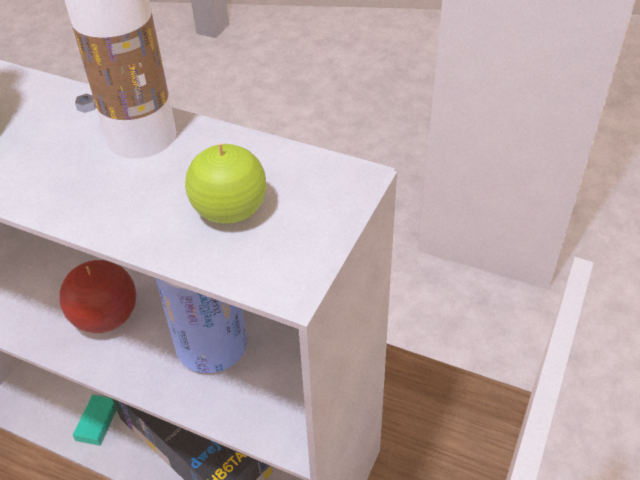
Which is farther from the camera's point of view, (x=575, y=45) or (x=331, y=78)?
(x=331, y=78)

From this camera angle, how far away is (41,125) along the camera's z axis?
2.204 feet

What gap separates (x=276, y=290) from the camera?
53.3cm

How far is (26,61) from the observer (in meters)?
3.175

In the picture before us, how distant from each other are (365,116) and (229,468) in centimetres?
214.2

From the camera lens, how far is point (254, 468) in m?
0.875

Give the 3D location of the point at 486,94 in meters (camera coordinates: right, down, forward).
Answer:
(0.412, -0.360, 1.878)

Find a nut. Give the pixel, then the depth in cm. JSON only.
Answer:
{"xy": [85, 103], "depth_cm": 67.8}

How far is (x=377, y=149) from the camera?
8.921ft

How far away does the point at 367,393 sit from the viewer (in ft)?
2.529

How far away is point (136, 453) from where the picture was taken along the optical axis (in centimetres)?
95.0

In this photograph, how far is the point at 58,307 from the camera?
0.822 meters

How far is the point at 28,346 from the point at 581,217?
2034mm

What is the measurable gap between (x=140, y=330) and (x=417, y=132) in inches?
83.21

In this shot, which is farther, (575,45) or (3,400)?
(575,45)

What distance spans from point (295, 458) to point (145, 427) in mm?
285

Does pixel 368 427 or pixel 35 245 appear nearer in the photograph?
pixel 368 427

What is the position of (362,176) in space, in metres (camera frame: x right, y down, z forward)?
(0.034, -0.051, 0.614)
